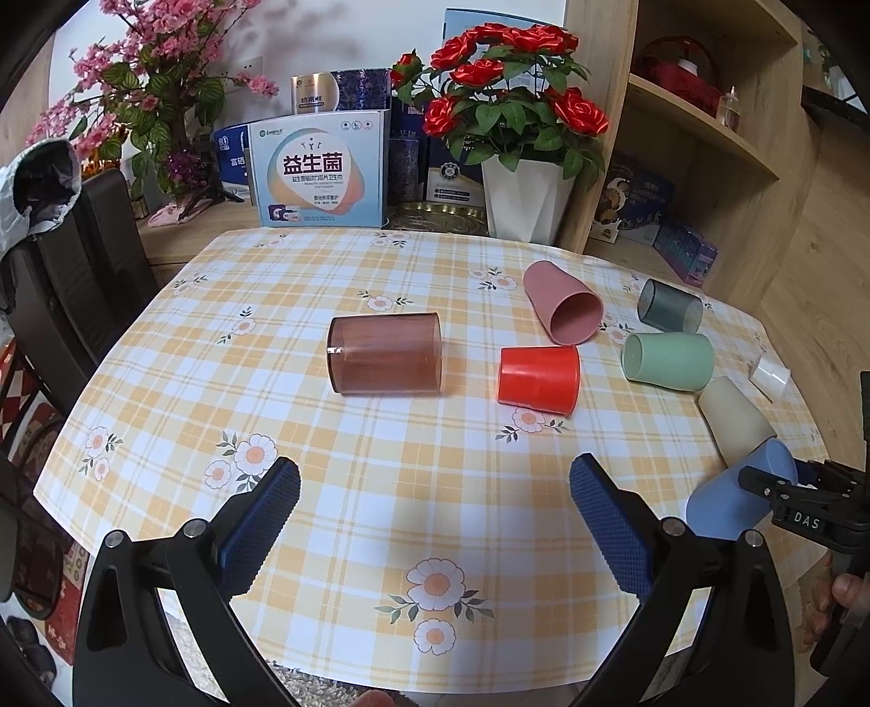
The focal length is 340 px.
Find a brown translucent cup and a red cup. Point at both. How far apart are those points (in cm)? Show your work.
Brown translucent cup: at (376, 354), depth ≈ 26.0 cm
Red cup: at (539, 376), depth ≈ 26.6 cm
Gap across the image ≈ 13.3 cm
Depth gap = 26.6 - 26.0 = 0.6 cm
Distance = sqrt(gap across the image^2 + depth gap^2) = sqrt(13.3^2 + 0.6^2) = 13.3 cm
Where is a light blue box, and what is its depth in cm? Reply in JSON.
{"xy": [318, 168], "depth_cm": 52.8}
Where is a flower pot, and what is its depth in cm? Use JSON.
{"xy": [527, 202], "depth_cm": 48.4}
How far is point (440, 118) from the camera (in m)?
0.391
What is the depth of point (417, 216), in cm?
66.9
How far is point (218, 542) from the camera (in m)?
0.061
